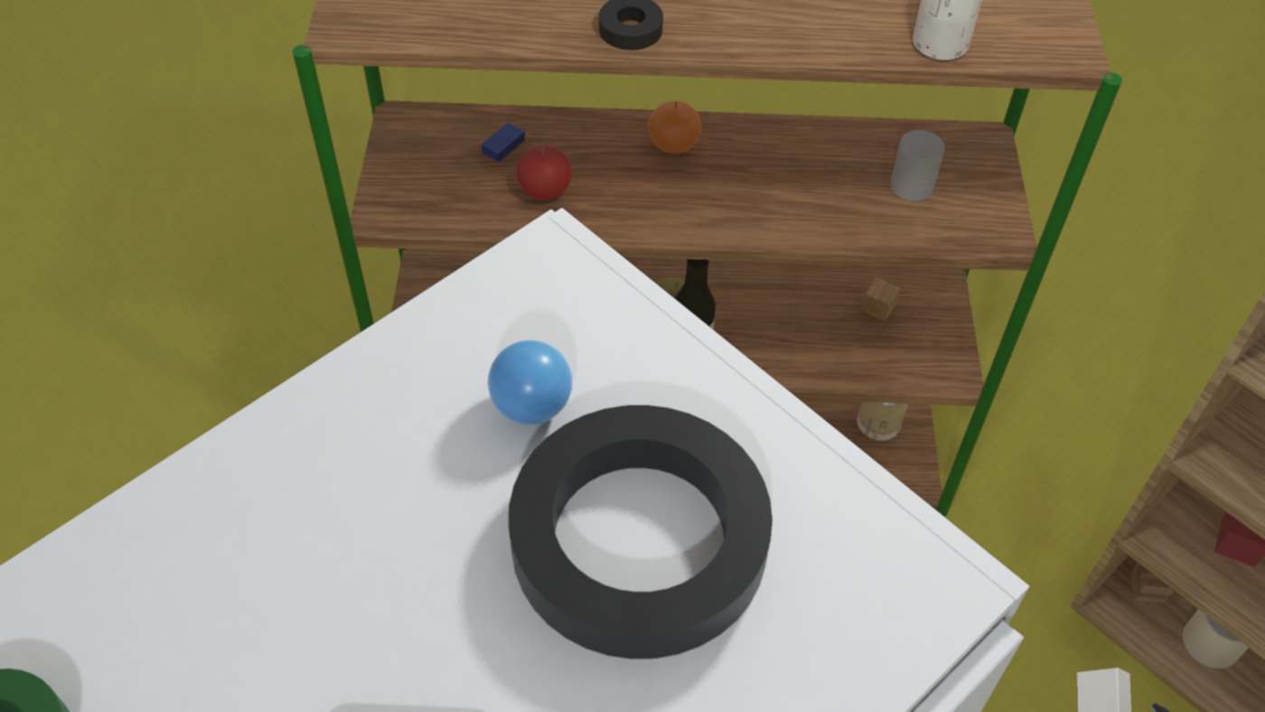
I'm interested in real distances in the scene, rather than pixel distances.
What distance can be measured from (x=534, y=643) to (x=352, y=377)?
0.169m

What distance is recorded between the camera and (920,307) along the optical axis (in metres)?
1.988

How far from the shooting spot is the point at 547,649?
55.0cm

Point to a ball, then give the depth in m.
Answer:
(529, 381), 0.590 m

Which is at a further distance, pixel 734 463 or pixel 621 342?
pixel 621 342

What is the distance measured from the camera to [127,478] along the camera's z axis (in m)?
2.152

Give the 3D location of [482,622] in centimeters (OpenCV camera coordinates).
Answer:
(-6.4, 11.4, 55.7)

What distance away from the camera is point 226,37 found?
9.317 ft

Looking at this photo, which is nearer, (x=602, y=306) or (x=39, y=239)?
(x=602, y=306)

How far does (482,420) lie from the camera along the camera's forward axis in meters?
0.621

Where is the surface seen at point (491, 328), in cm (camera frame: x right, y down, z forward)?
(-7.1, -1.4, 65.5)

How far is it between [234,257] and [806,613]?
2.082 meters

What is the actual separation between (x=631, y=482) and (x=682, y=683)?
10.1cm

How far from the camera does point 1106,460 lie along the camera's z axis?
220.1 cm

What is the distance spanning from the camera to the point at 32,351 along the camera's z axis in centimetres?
231.0

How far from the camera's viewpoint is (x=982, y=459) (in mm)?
2199

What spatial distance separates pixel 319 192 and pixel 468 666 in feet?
7.000

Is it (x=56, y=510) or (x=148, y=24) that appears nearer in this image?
(x=56, y=510)
